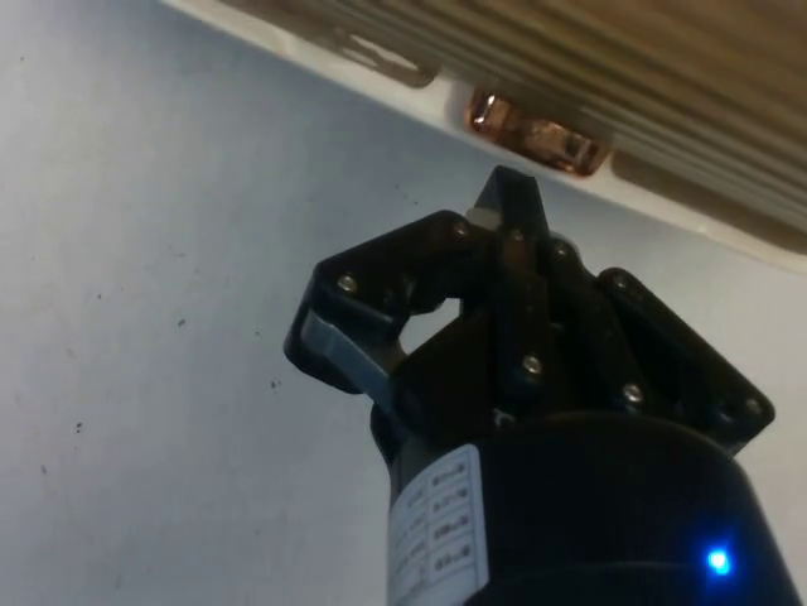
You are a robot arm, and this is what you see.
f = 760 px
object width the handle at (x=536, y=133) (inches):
0.5
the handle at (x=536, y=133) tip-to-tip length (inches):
1.9
